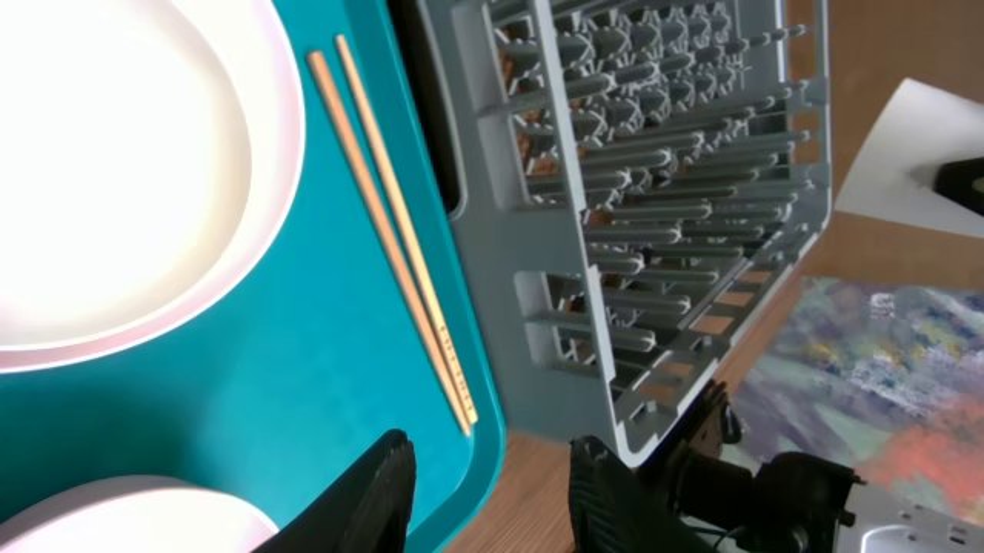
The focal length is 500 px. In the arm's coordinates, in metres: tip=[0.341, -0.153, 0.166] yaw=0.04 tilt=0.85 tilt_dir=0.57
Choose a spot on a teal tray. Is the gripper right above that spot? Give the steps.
Teal tray: pixel (240, 407)
Going straight down, the gripper lands at: (216, 333)
Gap right in the picture ≈ 0.010 m
Gap up in the picture ≈ -0.036 m
Picture right, in the arm's axes = (cos(yaw), sin(yaw)) = (cos(0.04), sin(0.04)) = (0.999, 0.040)
Picture up, in the arm's axes = (-sin(yaw), cos(yaw)) = (-0.040, 0.999)
Move = gap right * picture right + gap up * picture up = 0.010 * (0.999, 0.040) + (-0.036) * (-0.040, 0.999) = (0.011, -0.036) m
New position = tip + move = (0.341, -0.153) + (0.011, -0.036) = (0.352, -0.189) m
Distance to move = sqrt(0.011^2 + (-0.036)^2) = 0.038 m
Lined up (within 0.02 m)? 0.038 >= 0.02, so no
